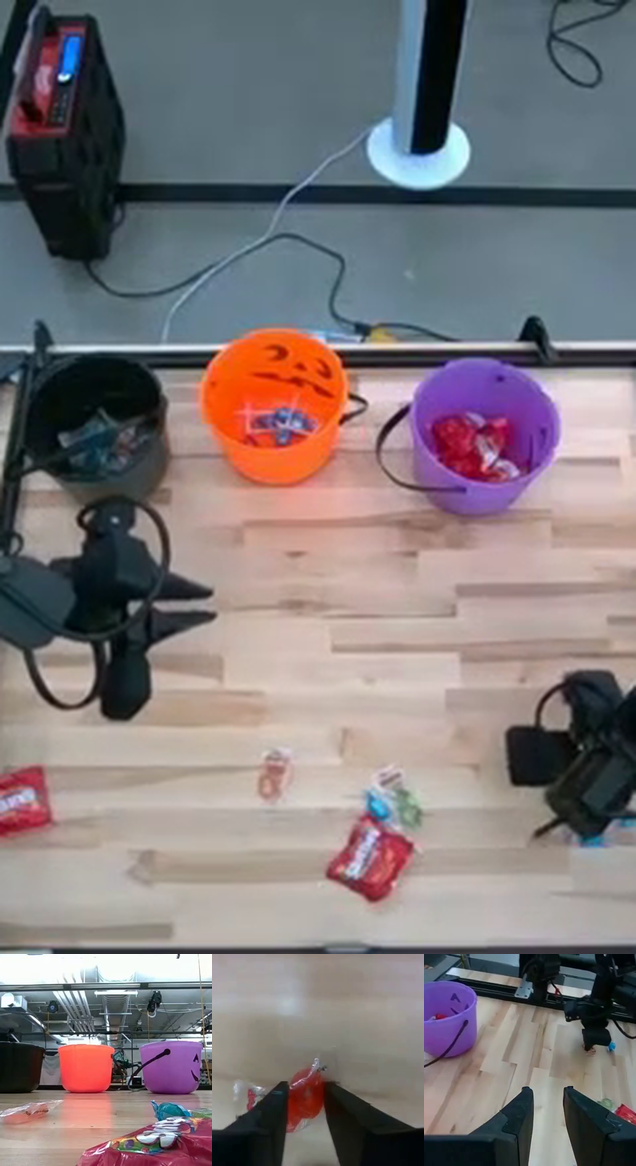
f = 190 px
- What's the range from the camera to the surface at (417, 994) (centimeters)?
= 7.9
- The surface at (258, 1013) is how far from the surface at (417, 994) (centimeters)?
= 6.4
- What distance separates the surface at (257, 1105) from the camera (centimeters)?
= 7.2
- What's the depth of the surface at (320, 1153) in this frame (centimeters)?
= 11.1
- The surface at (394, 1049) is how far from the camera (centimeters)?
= 8.8
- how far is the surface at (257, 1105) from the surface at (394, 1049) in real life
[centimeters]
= 6.2
